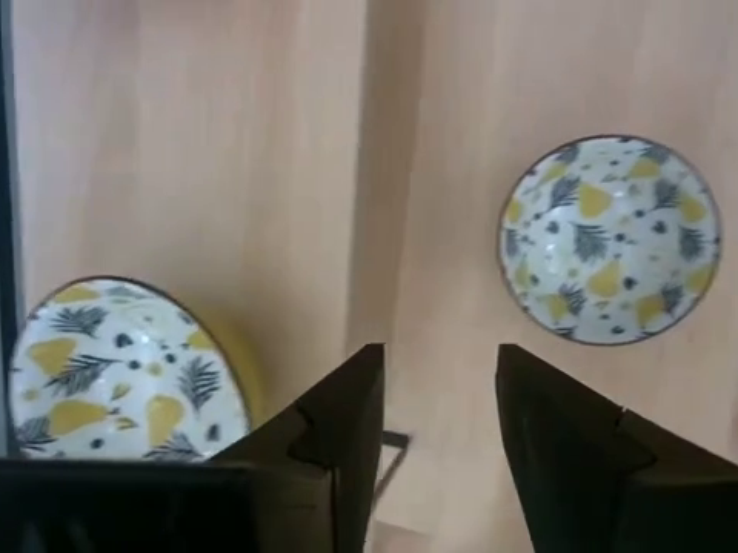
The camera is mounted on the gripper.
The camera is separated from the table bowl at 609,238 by 0.33m.
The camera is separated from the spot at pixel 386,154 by 0.37m.
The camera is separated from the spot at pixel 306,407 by 0.07m.
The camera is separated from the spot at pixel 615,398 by 0.35m.
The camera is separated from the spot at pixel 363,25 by 0.22m.
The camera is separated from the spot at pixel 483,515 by 0.39m.
